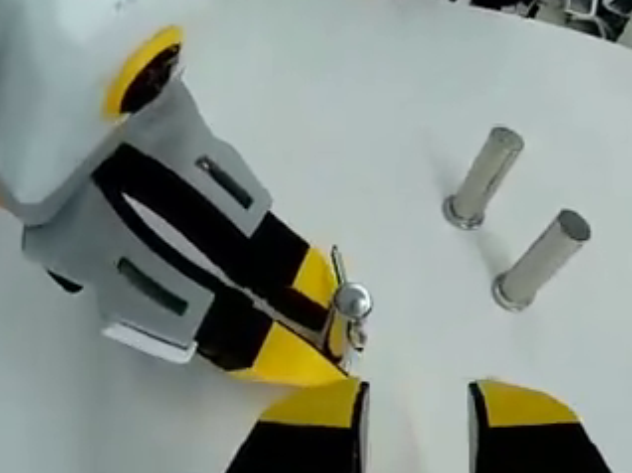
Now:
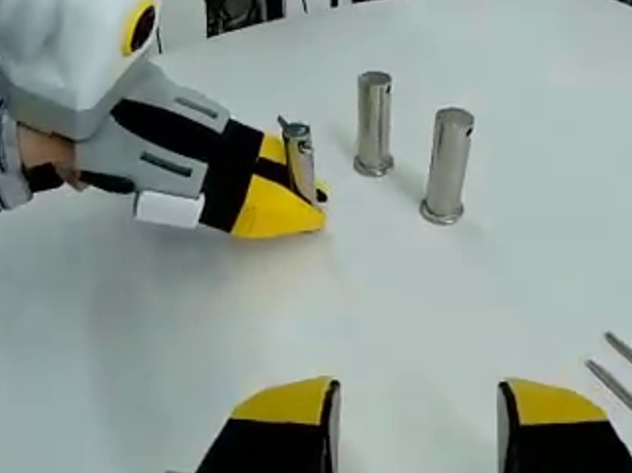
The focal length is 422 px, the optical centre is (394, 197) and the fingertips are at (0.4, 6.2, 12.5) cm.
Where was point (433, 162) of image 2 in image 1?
[531, 249]
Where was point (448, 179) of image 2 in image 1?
[535, 271]
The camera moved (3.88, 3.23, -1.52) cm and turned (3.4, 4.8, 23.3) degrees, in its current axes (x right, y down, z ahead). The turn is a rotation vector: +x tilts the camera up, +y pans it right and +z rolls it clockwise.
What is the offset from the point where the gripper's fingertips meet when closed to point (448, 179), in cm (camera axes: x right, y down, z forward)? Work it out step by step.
Match in image 1: (535, 271)
Lens distortion: too large to triangulate
Depth by eye ≈ 22.3 cm
Right of the camera = (x − centre x) × depth / focal length = (448 − 394) × 22.3 / 422 = 2.9 cm
Down from the camera = (y − centre y) × depth / focal length = (179 − 197) × 22.3 / 422 = -1.0 cm
Offset = (right, down, depth) − fingertips = (2.9, -1.0, 22.3) − (0.4, 6.2, 12.5) = (2.5, -7.2, 9.8) cm
Between the fingers? no
